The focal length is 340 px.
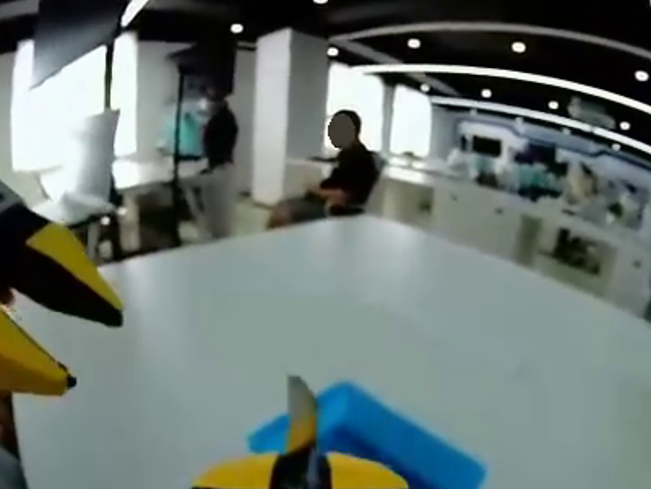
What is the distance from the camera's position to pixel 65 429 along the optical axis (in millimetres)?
251

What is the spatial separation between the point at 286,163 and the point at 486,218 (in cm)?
243.6

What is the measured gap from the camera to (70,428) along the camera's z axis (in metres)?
0.255

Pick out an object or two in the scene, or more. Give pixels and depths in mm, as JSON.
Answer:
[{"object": "blue container", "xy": [401, 455], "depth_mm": 278}]

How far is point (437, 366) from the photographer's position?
17.61 inches

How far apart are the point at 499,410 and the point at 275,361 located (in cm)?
30.3

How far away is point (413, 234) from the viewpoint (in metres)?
1.091

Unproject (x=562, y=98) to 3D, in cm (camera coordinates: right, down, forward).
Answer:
(370.8, -238.3, 410.3)

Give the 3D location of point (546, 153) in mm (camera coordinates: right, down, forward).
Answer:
(3309, -1444, 4290)

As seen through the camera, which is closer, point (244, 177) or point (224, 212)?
point (224, 212)

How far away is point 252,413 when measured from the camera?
1.104 ft

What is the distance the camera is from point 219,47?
1.510 m

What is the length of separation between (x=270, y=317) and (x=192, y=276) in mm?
222

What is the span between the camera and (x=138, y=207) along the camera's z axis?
248.4 centimetres

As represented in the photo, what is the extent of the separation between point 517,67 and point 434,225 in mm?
3022

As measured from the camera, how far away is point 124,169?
2.509 metres

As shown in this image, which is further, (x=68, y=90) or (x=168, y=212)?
(x=68, y=90)

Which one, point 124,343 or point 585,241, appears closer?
point 124,343
